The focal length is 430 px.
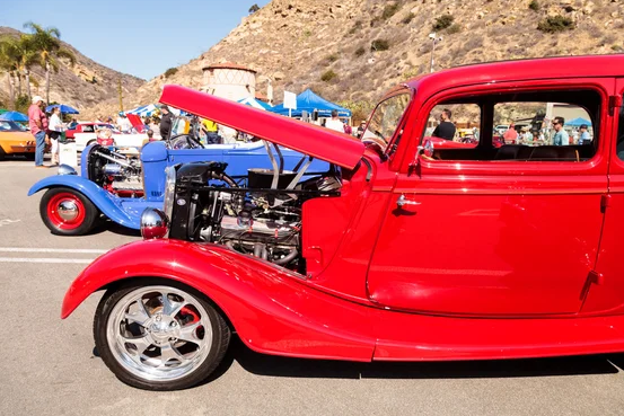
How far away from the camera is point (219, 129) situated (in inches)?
494

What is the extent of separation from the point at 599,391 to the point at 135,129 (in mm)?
15931

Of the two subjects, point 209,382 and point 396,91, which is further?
point 396,91

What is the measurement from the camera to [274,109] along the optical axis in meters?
19.8

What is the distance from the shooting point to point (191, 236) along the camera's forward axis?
2.99m

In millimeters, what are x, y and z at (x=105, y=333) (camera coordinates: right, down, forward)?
(-1162, 706, 2455)

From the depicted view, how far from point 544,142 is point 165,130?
610 cm

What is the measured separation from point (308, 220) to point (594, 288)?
172cm

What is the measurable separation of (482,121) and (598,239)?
1.15m

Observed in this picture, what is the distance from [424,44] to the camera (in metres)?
34.3

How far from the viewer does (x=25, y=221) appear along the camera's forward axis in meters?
6.43

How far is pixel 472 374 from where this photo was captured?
8.66 feet

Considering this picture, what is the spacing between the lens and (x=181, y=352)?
2.81m

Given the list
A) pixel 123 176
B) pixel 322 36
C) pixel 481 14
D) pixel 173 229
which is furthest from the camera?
pixel 322 36

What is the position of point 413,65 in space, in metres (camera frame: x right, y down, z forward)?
(7.72, -10.79, 32.62)

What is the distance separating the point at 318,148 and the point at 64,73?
89.2m

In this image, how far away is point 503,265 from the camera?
8.04 ft

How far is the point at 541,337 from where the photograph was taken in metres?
2.44

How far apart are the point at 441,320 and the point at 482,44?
104 feet

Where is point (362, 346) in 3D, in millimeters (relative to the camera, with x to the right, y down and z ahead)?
(274, 746, 2314)

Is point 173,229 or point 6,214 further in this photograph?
point 6,214

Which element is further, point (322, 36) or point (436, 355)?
point (322, 36)

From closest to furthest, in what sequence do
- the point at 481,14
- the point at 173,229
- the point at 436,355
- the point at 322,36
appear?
1. the point at 436,355
2. the point at 173,229
3. the point at 481,14
4. the point at 322,36
